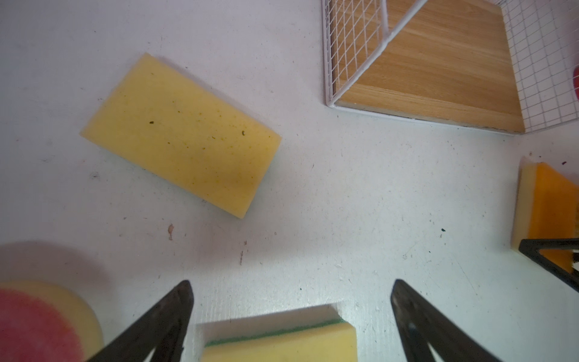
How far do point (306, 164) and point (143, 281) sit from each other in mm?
151

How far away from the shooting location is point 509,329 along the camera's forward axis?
0.751 ft

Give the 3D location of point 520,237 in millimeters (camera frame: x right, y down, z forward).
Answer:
(281, 68, 247)

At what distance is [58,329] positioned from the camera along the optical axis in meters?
0.11

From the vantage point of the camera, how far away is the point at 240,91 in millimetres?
183

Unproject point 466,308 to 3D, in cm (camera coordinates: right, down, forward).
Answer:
(18.9, 13.1, 21.7)

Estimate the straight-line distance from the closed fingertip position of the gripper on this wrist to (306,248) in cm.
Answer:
8.4

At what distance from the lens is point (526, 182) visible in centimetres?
26.7

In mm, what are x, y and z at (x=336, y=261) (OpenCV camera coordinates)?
(42, 72, 184)

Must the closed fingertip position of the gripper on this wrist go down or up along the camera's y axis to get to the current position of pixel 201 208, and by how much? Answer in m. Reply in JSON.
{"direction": "up", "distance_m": 0.028}

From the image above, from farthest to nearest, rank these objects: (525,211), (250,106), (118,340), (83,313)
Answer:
(525,211) → (250,106) → (83,313) → (118,340)

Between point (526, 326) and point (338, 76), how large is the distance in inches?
13.62

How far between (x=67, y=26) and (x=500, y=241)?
1.548ft

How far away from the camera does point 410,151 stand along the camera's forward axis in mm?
228

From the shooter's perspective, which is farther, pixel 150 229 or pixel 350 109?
pixel 350 109

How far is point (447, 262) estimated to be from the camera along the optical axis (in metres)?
0.22

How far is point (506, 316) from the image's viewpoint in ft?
0.76

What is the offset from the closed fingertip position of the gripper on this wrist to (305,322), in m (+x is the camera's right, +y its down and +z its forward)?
(0.013, 0.062, 0.073)

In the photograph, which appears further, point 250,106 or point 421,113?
point 421,113

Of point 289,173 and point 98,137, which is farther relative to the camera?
point 289,173

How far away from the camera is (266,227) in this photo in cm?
17.1

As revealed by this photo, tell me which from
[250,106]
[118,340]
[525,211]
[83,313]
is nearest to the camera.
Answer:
[118,340]

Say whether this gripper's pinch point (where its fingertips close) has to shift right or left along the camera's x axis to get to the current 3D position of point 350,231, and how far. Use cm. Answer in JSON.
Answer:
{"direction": "right", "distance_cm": 5.7}

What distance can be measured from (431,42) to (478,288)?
0.900ft

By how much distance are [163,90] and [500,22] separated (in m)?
0.46

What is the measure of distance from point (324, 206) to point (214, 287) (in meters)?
0.11

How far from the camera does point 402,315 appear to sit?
0.09m
